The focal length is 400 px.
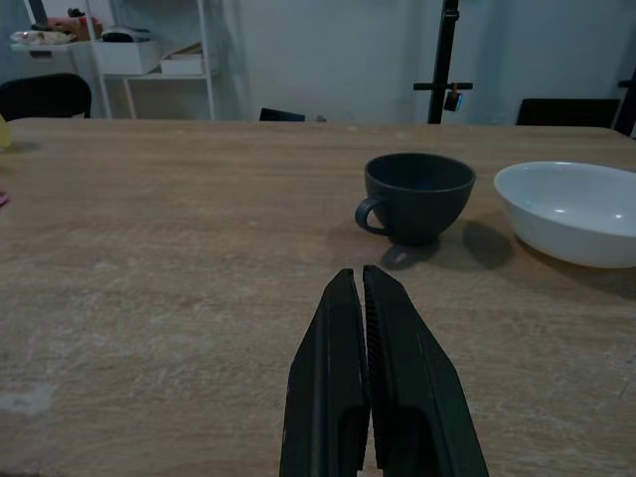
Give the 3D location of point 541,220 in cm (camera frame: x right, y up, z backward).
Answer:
(17.1, 0.9, -30.7)

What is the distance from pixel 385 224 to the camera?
33.0cm

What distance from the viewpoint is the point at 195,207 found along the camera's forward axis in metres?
0.439

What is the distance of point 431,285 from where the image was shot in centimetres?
30.0

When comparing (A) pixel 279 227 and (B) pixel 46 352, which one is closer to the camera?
(B) pixel 46 352

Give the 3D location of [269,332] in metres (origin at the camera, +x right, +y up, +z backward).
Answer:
(-0.031, -0.065, -0.259)

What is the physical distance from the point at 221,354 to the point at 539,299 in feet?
0.723

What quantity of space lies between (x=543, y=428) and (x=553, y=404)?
18 mm

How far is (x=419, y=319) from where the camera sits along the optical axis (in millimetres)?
82

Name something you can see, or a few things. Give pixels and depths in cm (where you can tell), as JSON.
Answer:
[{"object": "bowl", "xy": [572, 210], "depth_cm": 37.5}, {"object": "cup", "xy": [417, 198]}]

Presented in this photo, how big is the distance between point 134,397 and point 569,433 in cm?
22.2

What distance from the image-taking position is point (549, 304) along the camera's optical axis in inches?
10.89

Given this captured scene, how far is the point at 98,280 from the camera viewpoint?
1.033ft

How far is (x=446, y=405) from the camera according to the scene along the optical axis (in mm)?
65

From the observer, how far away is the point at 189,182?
0.505 metres

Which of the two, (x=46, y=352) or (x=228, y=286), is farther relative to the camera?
(x=228, y=286)

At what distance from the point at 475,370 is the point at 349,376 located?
0.190 metres

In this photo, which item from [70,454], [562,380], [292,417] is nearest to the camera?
[292,417]
